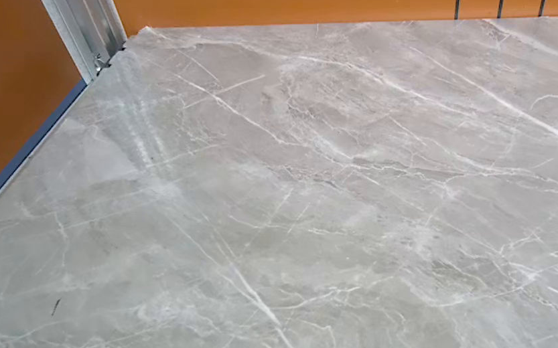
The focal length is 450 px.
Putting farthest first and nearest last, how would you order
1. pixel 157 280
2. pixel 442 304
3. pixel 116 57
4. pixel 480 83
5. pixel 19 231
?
1. pixel 116 57
2. pixel 480 83
3. pixel 19 231
4. pixel 157 280
5. pixel 442 304

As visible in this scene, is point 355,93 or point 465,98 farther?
point 355,93

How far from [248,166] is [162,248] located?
0.070 metres

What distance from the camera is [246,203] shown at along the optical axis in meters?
0.259

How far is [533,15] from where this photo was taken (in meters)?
0.395

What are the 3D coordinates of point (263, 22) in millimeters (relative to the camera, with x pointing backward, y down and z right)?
(-460, -130, -10)

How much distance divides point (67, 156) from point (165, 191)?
0.090 meters

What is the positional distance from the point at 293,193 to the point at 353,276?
68 mm

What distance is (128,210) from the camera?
0.273 meters

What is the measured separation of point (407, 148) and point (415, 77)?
8.0 centimetres

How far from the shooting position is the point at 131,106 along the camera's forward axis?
1.201 feet

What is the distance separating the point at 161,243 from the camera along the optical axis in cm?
24.7

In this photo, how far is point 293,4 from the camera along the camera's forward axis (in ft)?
1.454

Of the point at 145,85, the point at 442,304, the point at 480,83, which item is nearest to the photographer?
the point at 442,304

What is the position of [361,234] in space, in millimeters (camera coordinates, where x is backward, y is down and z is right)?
(-224, 29, 42)

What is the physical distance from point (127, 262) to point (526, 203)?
207mm

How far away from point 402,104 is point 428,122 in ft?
0.085

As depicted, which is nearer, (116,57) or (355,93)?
(355,93)

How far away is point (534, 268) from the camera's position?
18.7 cm

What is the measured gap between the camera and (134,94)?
380 mm

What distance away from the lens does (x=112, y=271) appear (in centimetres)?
23.9

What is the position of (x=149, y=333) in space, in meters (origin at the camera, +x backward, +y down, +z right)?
(-0.204, 0.067, -0.057)

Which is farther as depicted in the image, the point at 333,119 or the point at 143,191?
the point at 333,119
